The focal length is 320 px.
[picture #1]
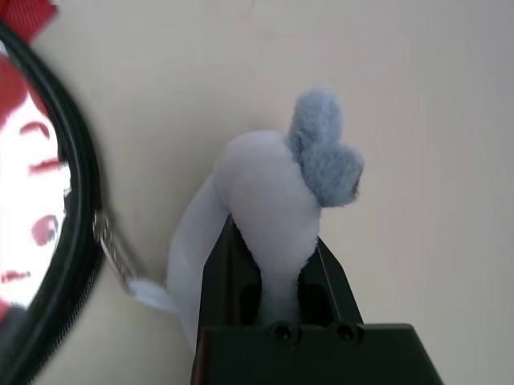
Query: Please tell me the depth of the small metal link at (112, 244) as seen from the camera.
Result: 6.2 inches
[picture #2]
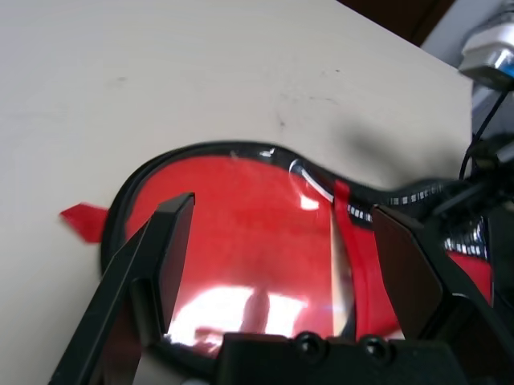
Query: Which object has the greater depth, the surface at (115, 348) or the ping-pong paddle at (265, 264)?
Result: the ping-pong paddle at (265, 264)
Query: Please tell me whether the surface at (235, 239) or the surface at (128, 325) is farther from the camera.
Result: the surface at (235, 239)
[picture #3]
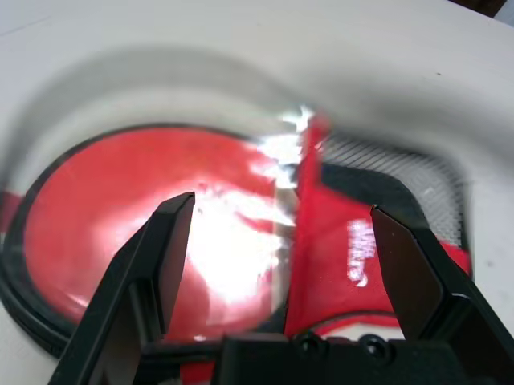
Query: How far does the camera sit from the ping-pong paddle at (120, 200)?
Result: 8.7 inches
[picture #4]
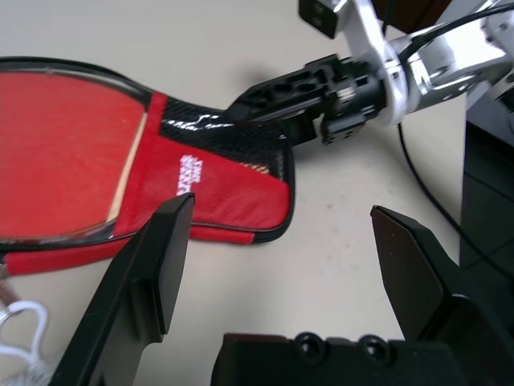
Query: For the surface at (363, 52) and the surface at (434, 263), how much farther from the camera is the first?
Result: 6.3 inches
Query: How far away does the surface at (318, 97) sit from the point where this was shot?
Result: 8.9 inches
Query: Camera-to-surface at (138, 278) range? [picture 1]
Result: 6.4 inches
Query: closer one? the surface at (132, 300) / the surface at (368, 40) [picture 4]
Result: the surface at (132, 300)
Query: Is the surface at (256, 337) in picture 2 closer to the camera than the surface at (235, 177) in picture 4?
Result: yes
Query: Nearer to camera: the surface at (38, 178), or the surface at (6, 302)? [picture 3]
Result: the surface at (6, 302)
